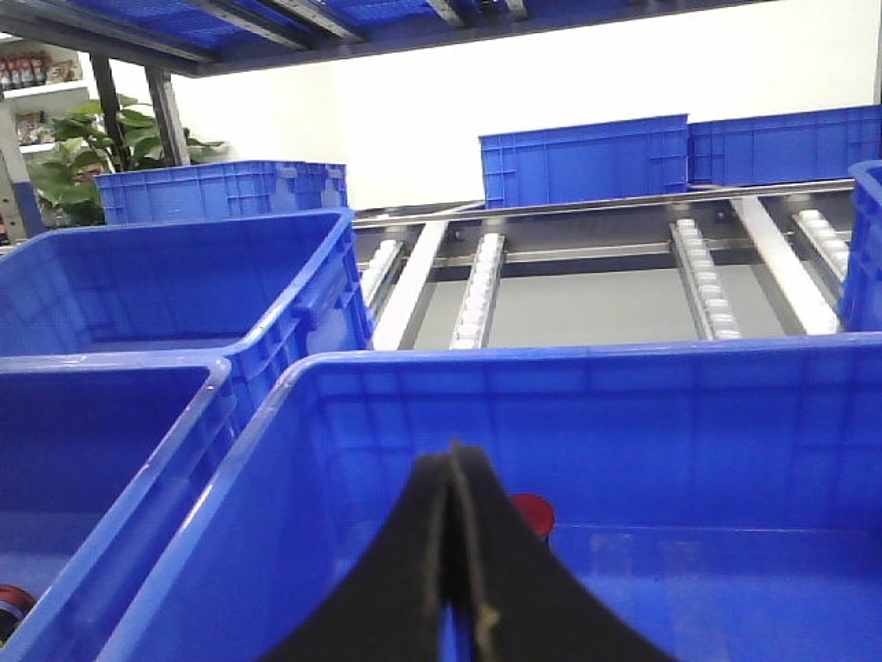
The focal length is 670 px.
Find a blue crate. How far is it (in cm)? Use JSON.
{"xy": [616, 159], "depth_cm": 135.3}
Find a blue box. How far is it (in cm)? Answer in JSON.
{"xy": [234, 189], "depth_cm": 154.7}
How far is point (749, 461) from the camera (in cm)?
46.3
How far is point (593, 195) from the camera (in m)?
1.388
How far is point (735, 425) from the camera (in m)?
0.451
